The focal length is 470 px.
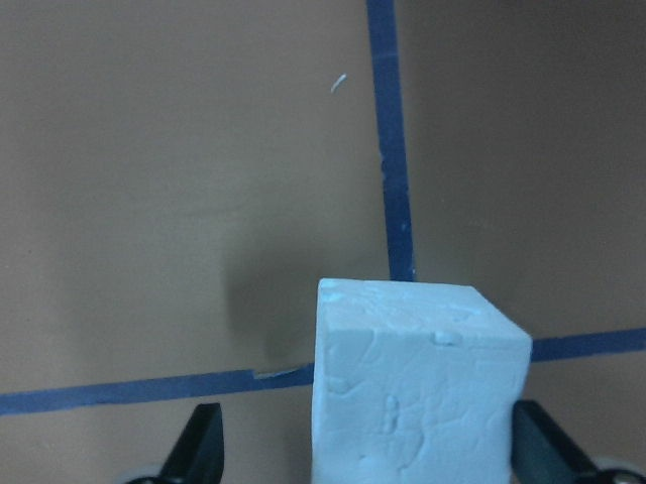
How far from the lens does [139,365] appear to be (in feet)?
0.641

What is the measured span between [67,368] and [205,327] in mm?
62

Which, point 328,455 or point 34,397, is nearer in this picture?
point 328,455

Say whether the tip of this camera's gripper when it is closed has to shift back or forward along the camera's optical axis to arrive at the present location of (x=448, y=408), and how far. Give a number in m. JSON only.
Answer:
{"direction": "back", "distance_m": 0.022}

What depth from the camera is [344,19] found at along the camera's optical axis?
171 millimetres

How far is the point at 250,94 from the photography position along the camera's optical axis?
0.175 metres

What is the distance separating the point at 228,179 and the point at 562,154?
0.425 feet

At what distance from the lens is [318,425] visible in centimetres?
14.1

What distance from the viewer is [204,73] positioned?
0.571 ft

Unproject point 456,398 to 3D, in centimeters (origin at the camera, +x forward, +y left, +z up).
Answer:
(13.8, -3.8, -4.7)

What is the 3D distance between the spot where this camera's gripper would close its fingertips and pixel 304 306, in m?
0.049

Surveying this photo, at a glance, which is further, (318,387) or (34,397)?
(34,397)

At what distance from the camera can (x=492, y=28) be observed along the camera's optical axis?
172 millimetres

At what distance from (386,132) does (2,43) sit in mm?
146

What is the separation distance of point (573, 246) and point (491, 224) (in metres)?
0.035

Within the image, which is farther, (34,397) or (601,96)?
(34,397)

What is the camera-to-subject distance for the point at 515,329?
5.69 inches

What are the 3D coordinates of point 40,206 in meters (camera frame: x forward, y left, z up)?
(0.183, 0.112, 0.014)

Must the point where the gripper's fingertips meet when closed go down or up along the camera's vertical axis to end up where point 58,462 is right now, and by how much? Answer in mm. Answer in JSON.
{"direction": "down", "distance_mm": 39}

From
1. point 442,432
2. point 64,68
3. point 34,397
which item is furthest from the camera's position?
point 34,397

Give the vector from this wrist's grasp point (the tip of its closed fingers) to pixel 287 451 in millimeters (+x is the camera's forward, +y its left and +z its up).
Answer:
(43, 29, -33)

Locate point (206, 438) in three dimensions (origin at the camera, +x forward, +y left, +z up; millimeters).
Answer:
(127, 33, -54)

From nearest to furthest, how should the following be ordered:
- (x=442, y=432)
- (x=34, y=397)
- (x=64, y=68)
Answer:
(x=442, y=432) → (x=64, y=68) → (x=34, y=397)

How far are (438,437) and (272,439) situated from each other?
89 millimetres

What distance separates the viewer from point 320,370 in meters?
0.142

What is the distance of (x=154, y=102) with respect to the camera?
0.176 meters

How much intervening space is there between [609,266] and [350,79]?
5.03 inches
